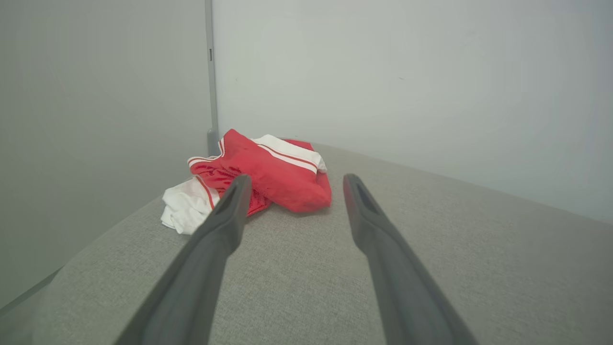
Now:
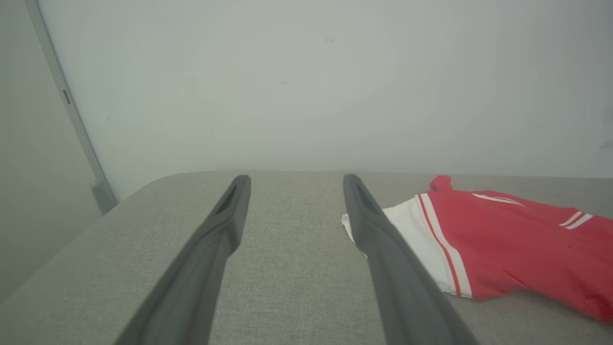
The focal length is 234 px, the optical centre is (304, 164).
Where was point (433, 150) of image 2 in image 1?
[537, 177]
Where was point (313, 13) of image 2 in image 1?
[450, 15]
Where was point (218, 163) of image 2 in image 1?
[315, 137]
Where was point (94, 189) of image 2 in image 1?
[208, 134]
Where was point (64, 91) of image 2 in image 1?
[210, 49]
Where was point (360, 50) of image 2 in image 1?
[489, 58]
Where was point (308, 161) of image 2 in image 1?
[399, 155]
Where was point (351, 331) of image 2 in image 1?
[454, 291]
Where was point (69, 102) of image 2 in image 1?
[211, 60]
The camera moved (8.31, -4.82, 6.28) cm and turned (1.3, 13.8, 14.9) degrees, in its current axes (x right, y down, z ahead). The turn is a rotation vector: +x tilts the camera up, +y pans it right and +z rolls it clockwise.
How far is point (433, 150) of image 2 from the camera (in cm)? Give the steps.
Match in image 1: (537, 177)
Lens distortion: too large to triangulate
Depth ≈ 61.5 cm
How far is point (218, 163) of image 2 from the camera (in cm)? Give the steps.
Match in image 1: (315, 137)
Lens distortion: small
Without the rotation = (315, 137) rotated by (-1.3, -13.8, -14.9) degrees = (252, 147)
Parallax in x = 252 − 218 = 34 px
Pixels from centre = 252 − 304 = -52 px
Depth = (focal length × move right − pixels from centre × move ahead) ÷ parallax = (234 × 8.31 − (-52) × 6.28) ÷ 34 = (1944.54 − (-326.56)) ÷ 34 = 2271.1 ÷ 34 = 66.8 cm
